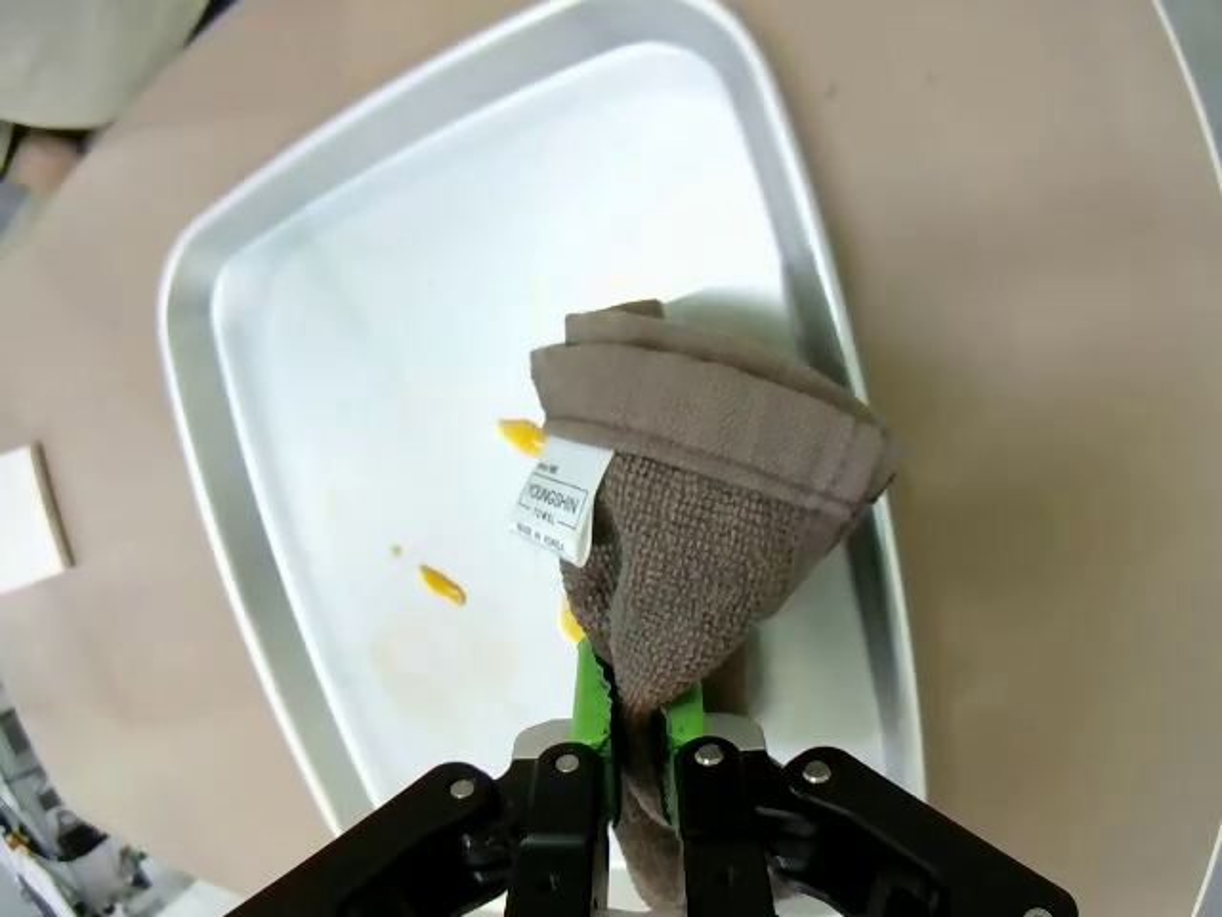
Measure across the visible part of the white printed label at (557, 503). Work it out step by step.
Physical size: about 2.0 cm
Endpoints: (546, 548), (574, 443)
Apparent size = sqrt((574 - 546)^2 + (548 - 443)^2) = 109 px
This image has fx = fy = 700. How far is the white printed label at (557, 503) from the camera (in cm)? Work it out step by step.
Distance from the camera = focal length * physical size / apparent size = 700 * 2.0 / 109 = 12.8 cm
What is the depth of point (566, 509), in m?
0.123
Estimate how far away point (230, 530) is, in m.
0.307
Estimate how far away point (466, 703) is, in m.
0.299
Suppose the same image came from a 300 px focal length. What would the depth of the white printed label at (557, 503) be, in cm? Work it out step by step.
Distance from the camera = focal length * physical size / apparent size = 300 * 2.0 / 109 = 5.5 cm
